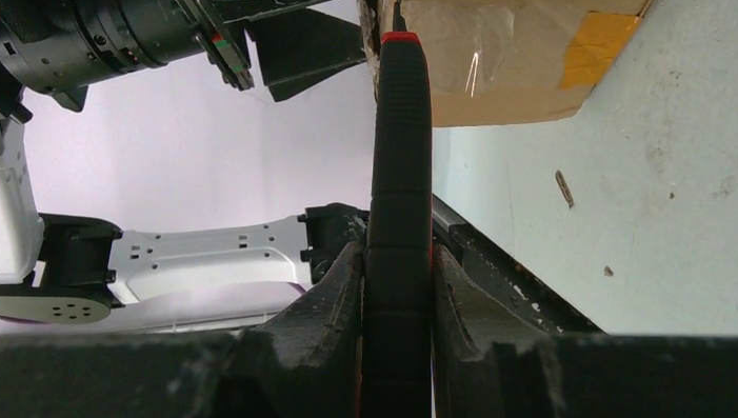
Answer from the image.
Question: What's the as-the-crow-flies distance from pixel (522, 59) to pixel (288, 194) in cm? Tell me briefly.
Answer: Taking depth into account, pixel (522, 59) and pixel (288, 194) are 65.6 cm apart.

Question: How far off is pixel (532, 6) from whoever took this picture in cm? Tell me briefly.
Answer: In this image, the depth of pixel (532, 6) is roughly 18.4 cm.

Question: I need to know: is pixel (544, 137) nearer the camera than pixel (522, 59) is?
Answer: no

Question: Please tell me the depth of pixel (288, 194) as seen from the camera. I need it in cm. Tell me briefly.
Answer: The camera is separated from pixel (288, 194) by 82.3 cm.

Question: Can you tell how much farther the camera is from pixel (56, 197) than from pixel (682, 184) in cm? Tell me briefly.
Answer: Pixel (56, 197) is more remote from the camera than pixel (682, 184) by 55.6 cm.

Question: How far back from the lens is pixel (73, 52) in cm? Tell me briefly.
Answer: In camera coordinates, pixel (73, 52) has a depth of 25.6 cm.

